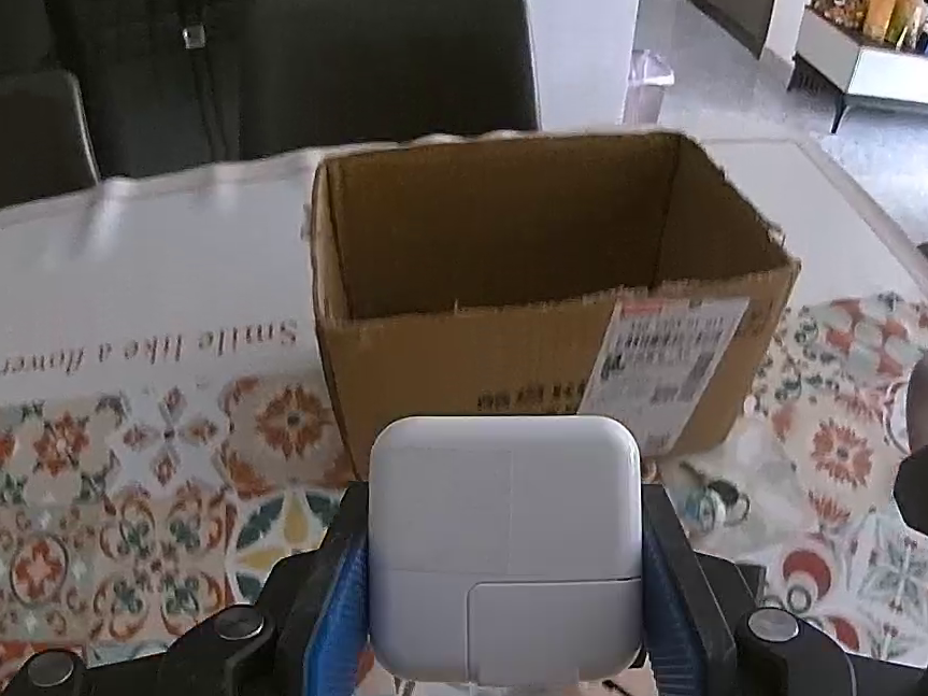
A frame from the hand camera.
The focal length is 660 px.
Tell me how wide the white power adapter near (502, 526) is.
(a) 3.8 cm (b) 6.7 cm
a
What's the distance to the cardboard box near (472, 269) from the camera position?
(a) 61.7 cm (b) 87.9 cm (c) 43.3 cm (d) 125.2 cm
c
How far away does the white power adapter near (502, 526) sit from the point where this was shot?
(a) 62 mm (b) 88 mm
b
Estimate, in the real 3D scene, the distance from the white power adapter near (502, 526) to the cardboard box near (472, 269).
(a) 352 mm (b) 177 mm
a
